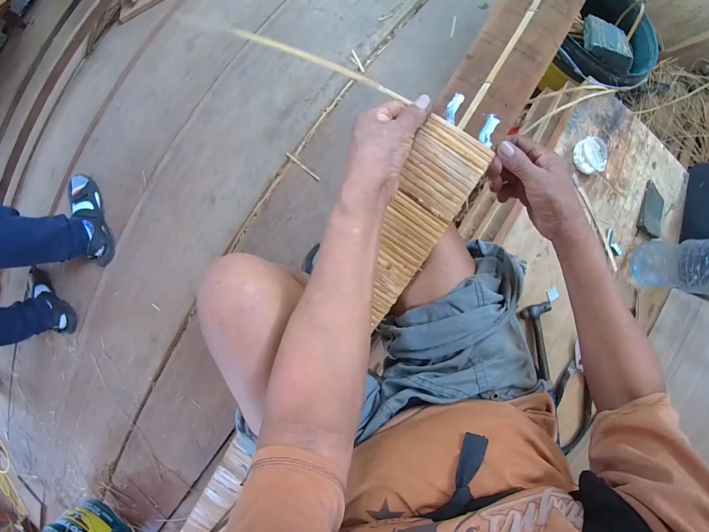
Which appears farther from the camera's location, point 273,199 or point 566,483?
point 273,199

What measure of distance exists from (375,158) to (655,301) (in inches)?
23.50

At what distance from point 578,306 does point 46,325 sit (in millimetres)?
1261

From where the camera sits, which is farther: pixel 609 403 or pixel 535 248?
pixel 535 248

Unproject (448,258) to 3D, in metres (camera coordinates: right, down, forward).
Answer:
(0.102, -0.007, 0.379)

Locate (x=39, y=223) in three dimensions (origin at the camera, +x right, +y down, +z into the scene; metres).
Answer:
(-0.753, -0.088, 0.603)

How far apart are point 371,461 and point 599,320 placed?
263 millimetres

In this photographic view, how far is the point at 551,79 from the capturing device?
0.72m

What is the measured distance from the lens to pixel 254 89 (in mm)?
800

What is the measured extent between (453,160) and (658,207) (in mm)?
474

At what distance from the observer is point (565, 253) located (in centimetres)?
32.1

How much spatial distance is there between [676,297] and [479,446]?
51.5 centimetres

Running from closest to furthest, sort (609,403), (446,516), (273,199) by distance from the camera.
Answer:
(446,516)
(609,403)
(273,199)

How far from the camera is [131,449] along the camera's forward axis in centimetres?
87.6

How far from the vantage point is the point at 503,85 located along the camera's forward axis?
0.29 metres

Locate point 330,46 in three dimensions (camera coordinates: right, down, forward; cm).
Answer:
(-6.2, -56.0, 79.4)

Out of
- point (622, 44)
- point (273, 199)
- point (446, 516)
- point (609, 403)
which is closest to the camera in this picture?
point (446, 516)

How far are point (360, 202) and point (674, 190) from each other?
648 millimetres

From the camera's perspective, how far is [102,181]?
0.83 m

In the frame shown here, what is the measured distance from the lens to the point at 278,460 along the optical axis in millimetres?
237

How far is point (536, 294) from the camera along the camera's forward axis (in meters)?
0.51

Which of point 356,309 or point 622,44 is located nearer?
point 356,309

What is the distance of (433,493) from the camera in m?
0.26
